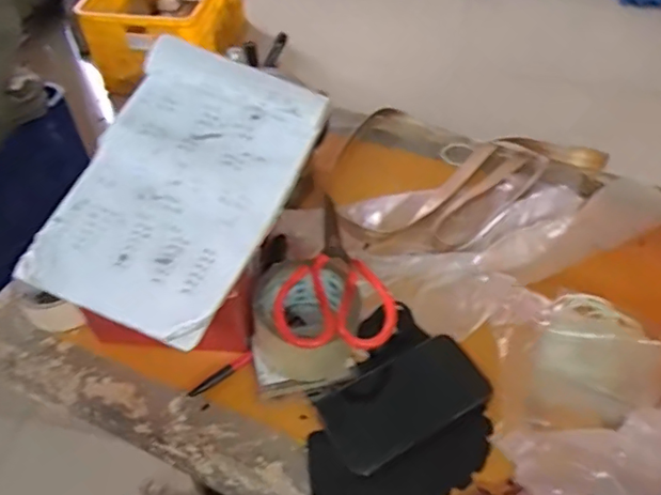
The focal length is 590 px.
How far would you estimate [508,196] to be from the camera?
0.711 meters

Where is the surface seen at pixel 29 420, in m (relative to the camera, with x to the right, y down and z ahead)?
(-0.668, 0.383, 1.314)

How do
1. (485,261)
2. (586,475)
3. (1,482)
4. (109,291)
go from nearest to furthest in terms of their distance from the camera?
1. (586,475)
2. (109,291)
3. (485,261)
4. (1,482)

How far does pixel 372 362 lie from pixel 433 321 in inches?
3.16

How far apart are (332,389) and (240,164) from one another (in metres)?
0.231

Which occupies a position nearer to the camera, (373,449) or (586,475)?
(586,475)

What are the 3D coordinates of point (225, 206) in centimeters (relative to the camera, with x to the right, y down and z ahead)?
(-9.8, -3.8, 55.4)

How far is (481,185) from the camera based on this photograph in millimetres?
725

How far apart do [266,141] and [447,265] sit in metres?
0.228

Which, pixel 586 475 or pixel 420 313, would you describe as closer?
pixel 586 475

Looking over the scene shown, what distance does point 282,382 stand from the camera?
0.554 meters

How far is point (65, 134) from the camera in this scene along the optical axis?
5.253 feet

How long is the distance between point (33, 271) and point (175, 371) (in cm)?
24.1

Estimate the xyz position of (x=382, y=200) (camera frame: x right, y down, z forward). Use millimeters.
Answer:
(62, -56, 708)

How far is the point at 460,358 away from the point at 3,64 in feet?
3.637

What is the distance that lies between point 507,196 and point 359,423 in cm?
33.8

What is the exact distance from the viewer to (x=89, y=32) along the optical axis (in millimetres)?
2099

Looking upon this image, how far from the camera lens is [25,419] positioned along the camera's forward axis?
4.320ft

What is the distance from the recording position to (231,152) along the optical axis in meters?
0.576

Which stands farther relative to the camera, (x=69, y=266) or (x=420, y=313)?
(x=420, y=313)

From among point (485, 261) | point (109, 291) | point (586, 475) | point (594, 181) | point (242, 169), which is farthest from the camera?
point (594, 181)

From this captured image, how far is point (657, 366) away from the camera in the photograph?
51.7 centimetres

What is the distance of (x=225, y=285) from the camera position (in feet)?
1.662
